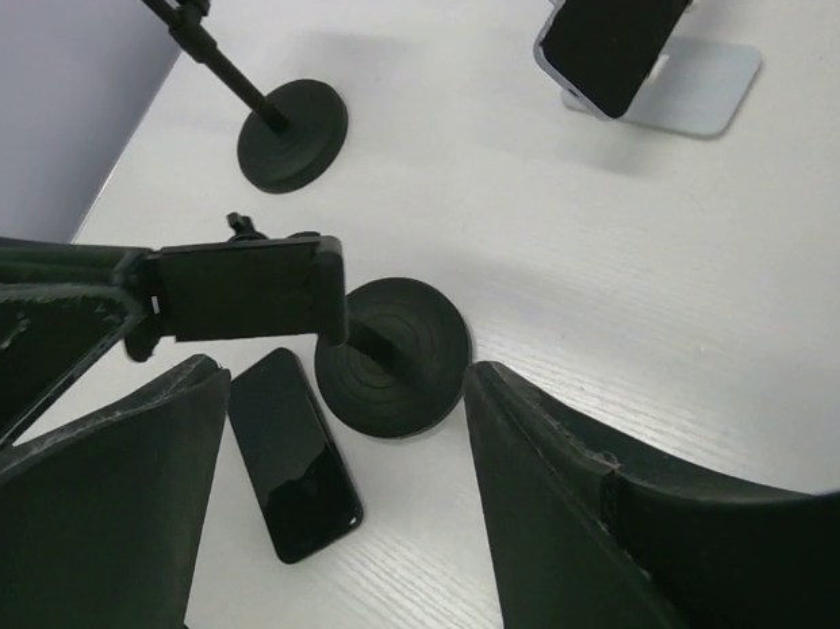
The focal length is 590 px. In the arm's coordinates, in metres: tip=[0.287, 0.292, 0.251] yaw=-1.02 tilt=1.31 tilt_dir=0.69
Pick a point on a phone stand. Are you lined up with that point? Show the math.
Phone stand: pixel (392, 375)
Spot straight below the gripper: (540, 472)
Error right in the image ~ -0.089 m
Error up in the image ~ 0.069 m
Image right, in the arm's axes = (cos(yaw), sin(yaw)) = (cos(-1.02), sin(-1.02)) = (0.523, -0.852)
Image up, in the arm's axes = (-sin(yaw), cos(yaw)) = (0.852, 0.523)
Move = error right * image right + error up * image up = -0.089 * (0.523, -0.852) + 0.069 * (0.852, 0.523) = (0.012, 0.112) m
New position = tip + move = (0.287, 0.292) + (0.012, 0.112) = (0.299, 0.404) m
Length of the move = sqrt(0.012**2 + 0.112**2) = 0.113 m
Lined up (within 0.02 m)? 0.113 >= 0.02, so no
